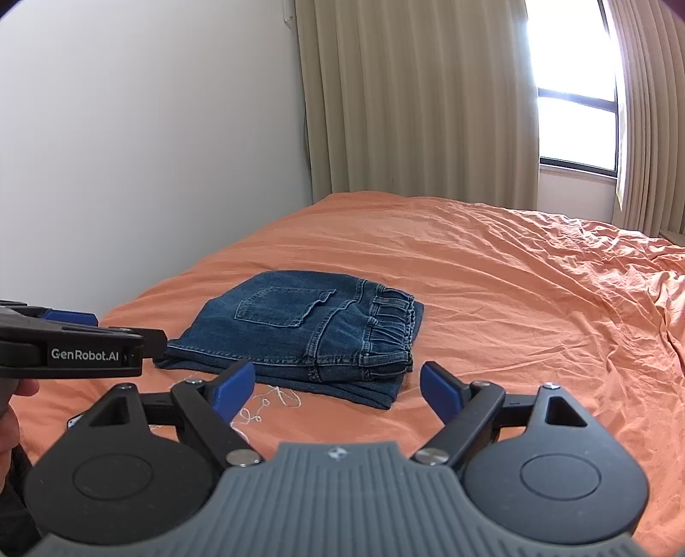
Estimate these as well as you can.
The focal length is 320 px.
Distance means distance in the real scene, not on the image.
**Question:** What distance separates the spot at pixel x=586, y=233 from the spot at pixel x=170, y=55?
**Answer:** Around 1643 millimeters

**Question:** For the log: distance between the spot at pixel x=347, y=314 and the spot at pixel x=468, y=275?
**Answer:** Around 319 millimeters

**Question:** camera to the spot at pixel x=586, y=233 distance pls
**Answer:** Around 814 millimeters

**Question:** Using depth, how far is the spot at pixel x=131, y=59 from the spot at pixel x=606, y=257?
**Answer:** Around 1629 millimeters

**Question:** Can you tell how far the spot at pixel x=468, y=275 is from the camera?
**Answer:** Around 600 millimeters

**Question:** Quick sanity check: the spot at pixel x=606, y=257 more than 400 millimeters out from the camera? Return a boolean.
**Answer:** True

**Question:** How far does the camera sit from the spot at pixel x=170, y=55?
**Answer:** Around 870 millimeters

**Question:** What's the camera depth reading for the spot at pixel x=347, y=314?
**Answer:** Around 407 millimeters

